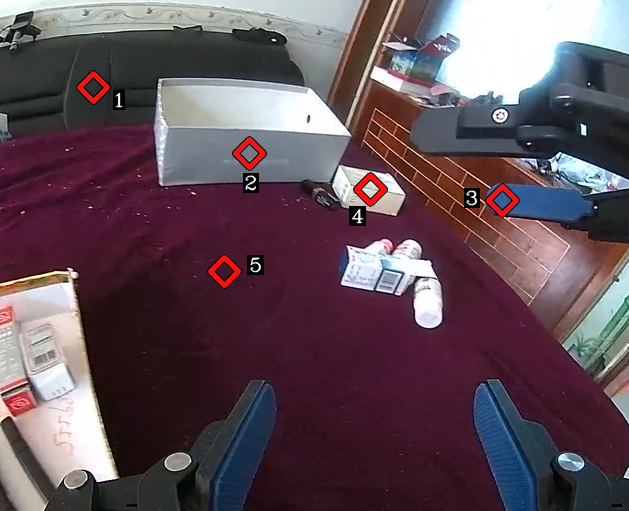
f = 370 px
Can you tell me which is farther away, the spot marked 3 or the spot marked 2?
the spot marked 2
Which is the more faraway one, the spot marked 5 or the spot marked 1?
the spot marked 1
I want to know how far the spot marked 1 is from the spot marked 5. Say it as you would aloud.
one thousand two hundred fifteen millimetres
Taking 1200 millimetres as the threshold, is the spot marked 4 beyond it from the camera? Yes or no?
no
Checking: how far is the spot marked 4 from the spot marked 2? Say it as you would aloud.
one hundred ninety-four millimetres
